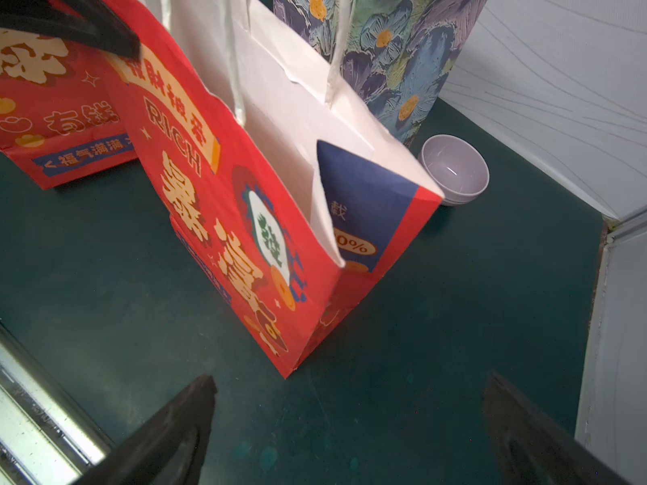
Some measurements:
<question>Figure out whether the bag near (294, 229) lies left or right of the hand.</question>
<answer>left</answer>
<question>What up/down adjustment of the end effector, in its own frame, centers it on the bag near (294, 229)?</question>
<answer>3.6 centimeters up</answer>
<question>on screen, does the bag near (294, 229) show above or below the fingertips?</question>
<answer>above</answer>
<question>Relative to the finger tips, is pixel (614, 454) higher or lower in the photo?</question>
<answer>lower</answer>
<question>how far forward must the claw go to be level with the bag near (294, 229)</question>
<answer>4.7 centimeters</answer>
